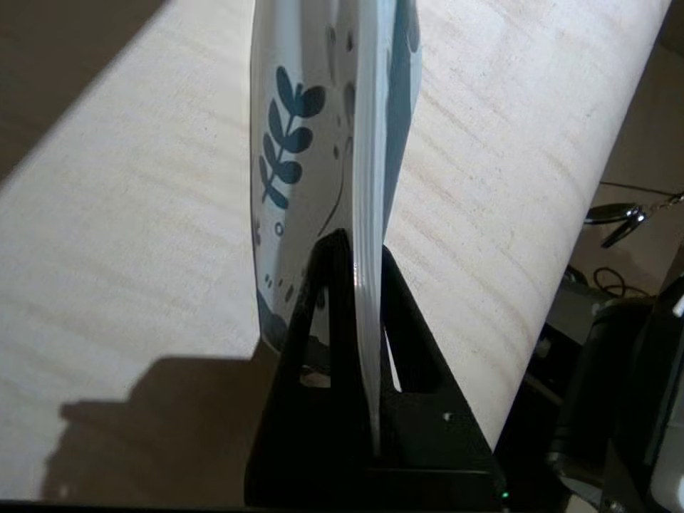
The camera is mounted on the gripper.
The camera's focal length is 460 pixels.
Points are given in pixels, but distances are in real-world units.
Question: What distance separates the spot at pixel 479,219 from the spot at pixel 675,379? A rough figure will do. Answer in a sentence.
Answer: From the spot at pixel 479,219 to the spot at pixel 675,379 it is 25 cm.

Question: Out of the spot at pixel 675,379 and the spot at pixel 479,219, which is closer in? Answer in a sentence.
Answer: Looking at the spot at pixel 675,379 and the spot at pixel 479,219, the camera sits closer to the spot at pixel 479,219.

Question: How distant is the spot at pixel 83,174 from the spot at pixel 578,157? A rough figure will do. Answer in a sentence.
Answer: The spot at pixel 578,157 and the spot at pixel 83,174 sit about 21 cm from each other.

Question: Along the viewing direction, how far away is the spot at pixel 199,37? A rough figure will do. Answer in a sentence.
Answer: Relative to the camera, the spot at pixel 199,37 sits at a depth of 18 cm.

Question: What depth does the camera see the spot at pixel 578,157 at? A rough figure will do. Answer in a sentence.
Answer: Along the camera's viewing axis, the spot at pixel 578,157 is 22 cm out.

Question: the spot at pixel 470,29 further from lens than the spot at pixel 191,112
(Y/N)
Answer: Y

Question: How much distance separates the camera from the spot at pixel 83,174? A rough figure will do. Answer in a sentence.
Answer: From the viewpoint of this photo, the spot at pixel 83,174 is 16 cm away.

